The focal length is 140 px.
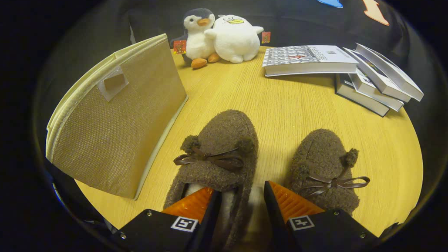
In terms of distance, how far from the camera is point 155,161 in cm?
24.0

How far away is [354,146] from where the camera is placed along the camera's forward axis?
0.18 m

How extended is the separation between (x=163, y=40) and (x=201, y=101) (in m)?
0.17

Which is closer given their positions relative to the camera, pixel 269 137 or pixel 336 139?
pixel 336 139

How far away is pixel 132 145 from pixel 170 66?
0.17 meters

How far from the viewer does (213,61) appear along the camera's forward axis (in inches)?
16.53

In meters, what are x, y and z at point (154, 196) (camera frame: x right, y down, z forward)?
(-0.125, 0.136, 0.199)

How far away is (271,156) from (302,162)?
8.3 cm

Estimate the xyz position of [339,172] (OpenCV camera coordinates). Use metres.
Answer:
(0.111, 0.054, 0.099)

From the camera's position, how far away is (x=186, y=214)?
0.269 feet

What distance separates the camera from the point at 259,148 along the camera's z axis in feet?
0.72

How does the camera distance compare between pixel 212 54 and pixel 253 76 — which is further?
pixel 212 54

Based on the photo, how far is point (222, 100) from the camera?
0.30 meters

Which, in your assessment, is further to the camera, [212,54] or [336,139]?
[212,54]

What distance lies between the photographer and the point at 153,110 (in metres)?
0.22

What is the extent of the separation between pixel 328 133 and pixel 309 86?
0.703 feet

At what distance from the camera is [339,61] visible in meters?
0.21
